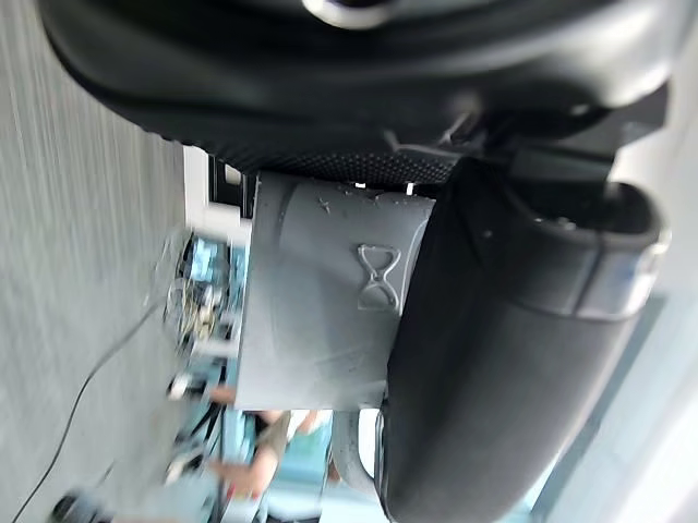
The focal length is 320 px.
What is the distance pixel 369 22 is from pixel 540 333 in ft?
0.160

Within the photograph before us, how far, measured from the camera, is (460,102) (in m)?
0.047

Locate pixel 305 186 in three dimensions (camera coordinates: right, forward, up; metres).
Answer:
(-0.014, 0.080, 0.022)

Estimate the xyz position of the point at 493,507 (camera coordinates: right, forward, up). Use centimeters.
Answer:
(2.6, 6.5, -4.6)

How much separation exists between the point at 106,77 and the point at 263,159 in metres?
0.029

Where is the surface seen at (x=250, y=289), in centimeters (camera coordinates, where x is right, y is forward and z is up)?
(-2.7, 7.9, -0.3)

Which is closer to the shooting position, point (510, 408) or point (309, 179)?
point (510, 408)

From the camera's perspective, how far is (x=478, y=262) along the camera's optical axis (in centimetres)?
5.2

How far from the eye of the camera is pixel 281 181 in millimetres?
79

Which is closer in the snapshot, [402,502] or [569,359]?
[569,359]

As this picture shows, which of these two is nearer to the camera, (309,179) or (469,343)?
(469,343)

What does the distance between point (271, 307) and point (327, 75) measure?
5.2cm

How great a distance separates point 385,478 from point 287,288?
0.168ft

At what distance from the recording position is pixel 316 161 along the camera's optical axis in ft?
0.227

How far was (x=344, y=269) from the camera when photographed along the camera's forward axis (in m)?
0.080

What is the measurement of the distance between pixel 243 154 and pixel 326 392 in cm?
5.9

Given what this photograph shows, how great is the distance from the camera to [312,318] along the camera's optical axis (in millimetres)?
80

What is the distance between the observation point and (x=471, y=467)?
6.1 centimetres

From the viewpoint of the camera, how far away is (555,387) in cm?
5.3

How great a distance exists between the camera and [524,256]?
4.7cm

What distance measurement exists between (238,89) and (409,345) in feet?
0.185
